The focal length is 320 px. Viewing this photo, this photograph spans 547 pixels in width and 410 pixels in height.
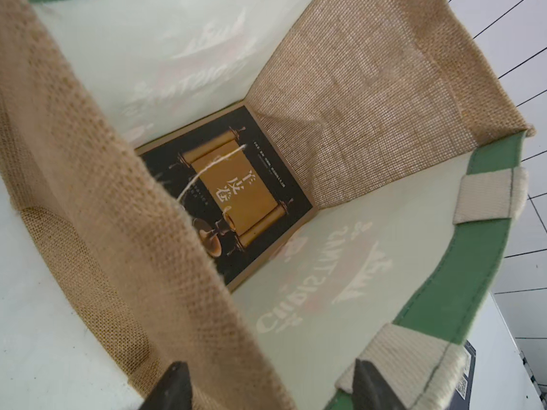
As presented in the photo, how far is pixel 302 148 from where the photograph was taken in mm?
350

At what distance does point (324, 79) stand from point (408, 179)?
0.361ft

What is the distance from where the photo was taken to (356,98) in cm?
28.1

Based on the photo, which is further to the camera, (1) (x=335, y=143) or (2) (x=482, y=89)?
(1) (x=335, y=143)

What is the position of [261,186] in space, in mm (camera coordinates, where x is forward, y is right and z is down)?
(358, -13, -20)

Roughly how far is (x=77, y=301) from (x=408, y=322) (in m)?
0.236

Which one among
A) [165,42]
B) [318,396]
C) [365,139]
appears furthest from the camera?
[365,139]

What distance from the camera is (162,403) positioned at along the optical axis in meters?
0.077

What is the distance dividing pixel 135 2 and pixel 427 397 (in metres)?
0.174

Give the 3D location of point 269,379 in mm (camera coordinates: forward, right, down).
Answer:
(76, -1, 37)

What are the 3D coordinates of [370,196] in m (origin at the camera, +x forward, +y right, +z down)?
(0.304, 0.089, -0.008)

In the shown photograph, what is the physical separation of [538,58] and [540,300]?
0.382 m

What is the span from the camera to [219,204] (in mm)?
331

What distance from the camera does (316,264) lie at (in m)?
0.255

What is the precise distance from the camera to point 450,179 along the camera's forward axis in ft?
0.734

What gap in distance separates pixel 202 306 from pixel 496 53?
0.676m

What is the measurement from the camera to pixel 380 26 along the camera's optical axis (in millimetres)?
238

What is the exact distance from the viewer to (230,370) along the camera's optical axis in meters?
0.086

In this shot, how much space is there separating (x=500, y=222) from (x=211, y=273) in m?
0.157

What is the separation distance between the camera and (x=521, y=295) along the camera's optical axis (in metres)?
0.607

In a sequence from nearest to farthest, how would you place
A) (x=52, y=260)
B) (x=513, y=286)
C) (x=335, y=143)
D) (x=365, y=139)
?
(x=52, y=260), (x=365, y=139), (x=335, y=143), (x=513, y=286)

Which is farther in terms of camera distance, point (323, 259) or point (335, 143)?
point (335, 143)

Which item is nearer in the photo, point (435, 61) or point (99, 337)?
point (435, 61)
